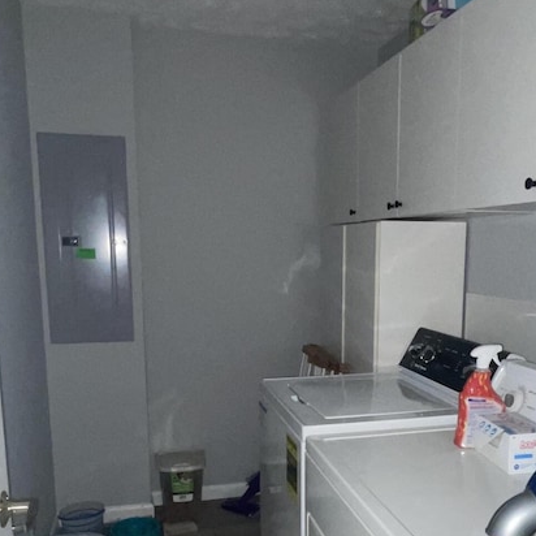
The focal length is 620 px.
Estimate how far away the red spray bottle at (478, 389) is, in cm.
168.1
